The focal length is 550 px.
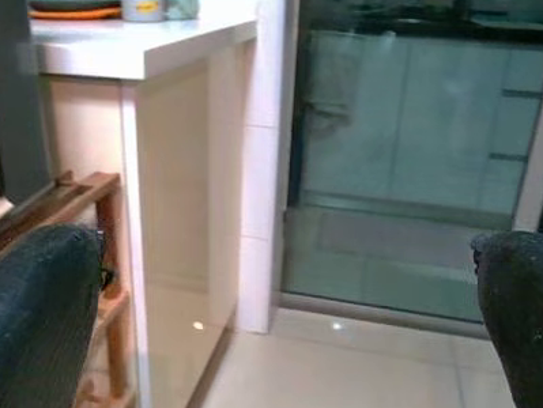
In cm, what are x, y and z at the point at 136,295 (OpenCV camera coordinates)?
(-19.3, 13.1, 78.7)

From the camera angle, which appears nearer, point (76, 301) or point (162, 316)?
point (76, 301)

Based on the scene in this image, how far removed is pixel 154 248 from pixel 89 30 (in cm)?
34.4

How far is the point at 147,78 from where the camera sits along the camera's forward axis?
0.66 m

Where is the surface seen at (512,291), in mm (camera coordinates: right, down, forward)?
(38, 14, 89)

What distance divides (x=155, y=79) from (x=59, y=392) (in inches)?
27.11

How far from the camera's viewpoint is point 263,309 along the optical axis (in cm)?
132.8

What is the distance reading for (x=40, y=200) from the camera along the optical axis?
61.0cm

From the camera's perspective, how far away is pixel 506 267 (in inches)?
3.57

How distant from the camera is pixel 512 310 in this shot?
3.53 inches

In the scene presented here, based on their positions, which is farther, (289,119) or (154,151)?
(289,119)

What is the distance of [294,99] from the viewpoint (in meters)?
1.27

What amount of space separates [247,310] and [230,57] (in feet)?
2.03

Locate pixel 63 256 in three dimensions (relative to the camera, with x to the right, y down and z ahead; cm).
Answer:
(-3.1, 0.8, 8.2)

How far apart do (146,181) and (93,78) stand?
0.15 metres

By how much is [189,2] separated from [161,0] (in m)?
0.06

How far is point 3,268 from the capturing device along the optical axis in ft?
0.24

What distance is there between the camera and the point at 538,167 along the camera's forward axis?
4.022 ft

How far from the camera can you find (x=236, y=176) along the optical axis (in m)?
1.14

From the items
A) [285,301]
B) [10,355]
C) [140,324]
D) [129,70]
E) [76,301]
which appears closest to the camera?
[10,355]

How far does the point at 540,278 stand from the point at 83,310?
2.77 inches

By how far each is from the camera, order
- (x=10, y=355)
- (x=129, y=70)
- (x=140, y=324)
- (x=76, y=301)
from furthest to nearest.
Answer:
(x=140, y=324) > (x=129, y=70) > (x=76, y=301) > (x=10, y=355)
